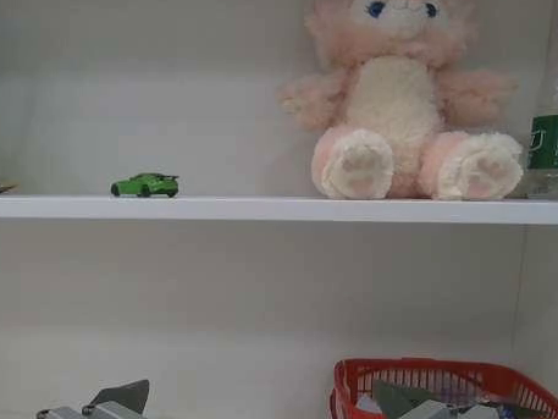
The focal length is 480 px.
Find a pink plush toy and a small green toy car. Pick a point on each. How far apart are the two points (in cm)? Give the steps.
Pink plush toy: pixel (391, 37), depth ≈ 49.9 cm
Small green toy car: pixel (147, 183), depth ≈ 48.5 cm
Gap across the image ≈ 29.7 cm
Depth gap = 49.9 - 48.5 = 1.4 cm
Distance = √(gap across the image² + depth gap²) = √(29.7² + 1.4²) = 29.7 cm
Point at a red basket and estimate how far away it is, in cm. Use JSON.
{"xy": [457, 382], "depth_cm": 67.7}
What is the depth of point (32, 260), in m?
0.710
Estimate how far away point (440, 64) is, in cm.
51.9
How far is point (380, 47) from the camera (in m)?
0.505
